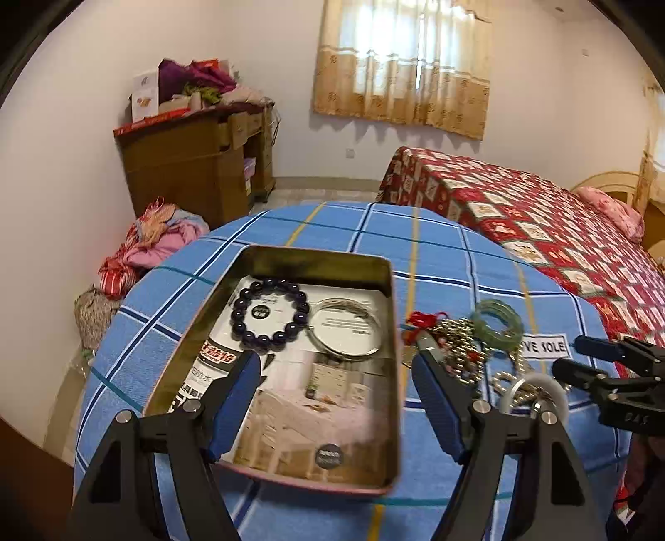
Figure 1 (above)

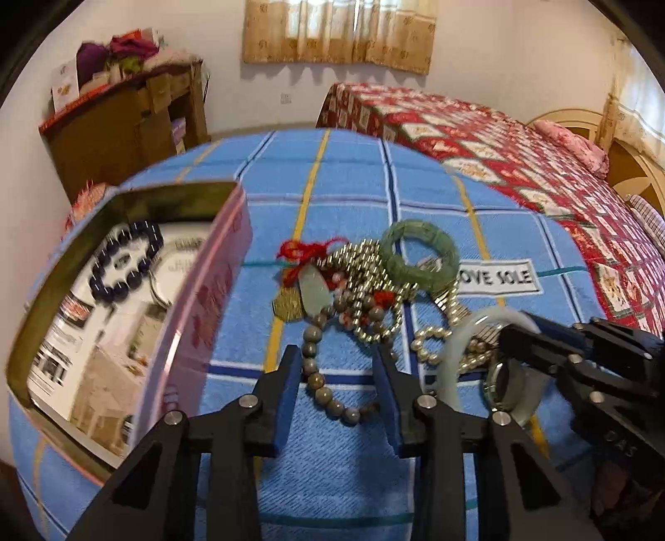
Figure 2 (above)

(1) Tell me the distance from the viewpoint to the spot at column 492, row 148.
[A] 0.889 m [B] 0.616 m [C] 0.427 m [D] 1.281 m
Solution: [C] 0.427 m
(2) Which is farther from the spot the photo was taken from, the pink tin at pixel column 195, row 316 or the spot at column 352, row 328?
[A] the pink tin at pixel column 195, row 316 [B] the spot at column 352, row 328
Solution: [B] the spot at column 352, row 328
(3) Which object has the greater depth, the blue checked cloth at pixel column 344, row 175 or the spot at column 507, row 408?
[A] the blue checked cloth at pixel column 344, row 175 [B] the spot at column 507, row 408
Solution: [A] the blue checked cloth at pixel column 344, row 175
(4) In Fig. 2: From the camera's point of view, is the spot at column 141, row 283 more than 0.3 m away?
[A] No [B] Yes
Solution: [A] No
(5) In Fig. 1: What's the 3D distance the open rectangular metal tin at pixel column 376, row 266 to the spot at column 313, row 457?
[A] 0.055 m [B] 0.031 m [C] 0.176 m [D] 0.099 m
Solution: [C] 0.176 m
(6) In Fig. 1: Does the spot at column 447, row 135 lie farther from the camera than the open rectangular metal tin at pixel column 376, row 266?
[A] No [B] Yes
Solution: [B] Yes
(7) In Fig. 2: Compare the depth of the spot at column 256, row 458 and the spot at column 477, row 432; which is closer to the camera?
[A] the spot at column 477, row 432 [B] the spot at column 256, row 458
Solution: [A] the spot at column 477, row 432
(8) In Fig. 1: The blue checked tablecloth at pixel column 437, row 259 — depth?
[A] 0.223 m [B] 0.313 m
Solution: [B] 0.313 m
